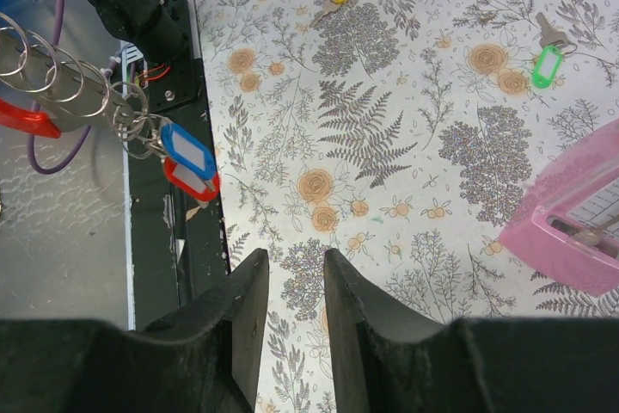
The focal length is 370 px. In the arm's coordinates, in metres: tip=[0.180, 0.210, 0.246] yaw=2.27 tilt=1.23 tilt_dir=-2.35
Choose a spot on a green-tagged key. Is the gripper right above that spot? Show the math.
Green-tagged key: at (548, 60)
Where the gripper would land: (360, 306)
Error right in the picture: about 0.215 m
Error up in the picture: about 0.246 m
Picture right, in the arm's axes = (cos(yaw), sin(yaw)) = (cos(2.27), sin(2.27)) = (-0.644, 0.765)
Picture up, in the arm's axes = (-sin(yaw), cos(yaw)) = (-0.765, -0.644)
Move = error right * picture right + error up * picture up = 0.215 * (-0.644, 0.765) + 0.246 * (-0.765, -0.644) = (-0.327, 0.006) m
Target = tip + move = (0.180, 0.210) + (-0.327, 0.006) = (-0.147, 0.216) m
Length of the move = sqrt((-0.327)^2 + 0.006^2) = 0.327 m
Lined up (within 0.02 m)? 0.327 >= 0.02, so no
